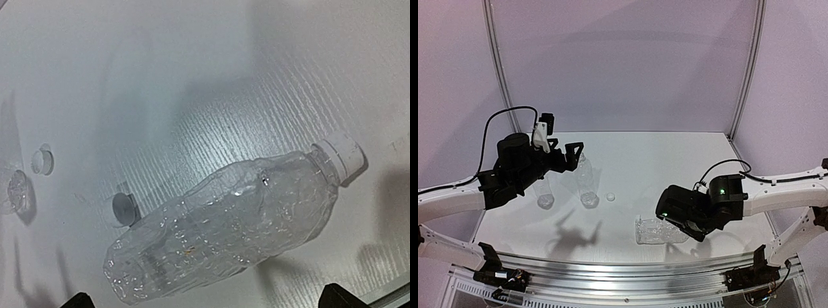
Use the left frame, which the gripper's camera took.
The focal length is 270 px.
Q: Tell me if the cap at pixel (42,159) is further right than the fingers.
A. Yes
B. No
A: B
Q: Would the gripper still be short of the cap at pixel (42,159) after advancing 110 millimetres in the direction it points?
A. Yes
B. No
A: A
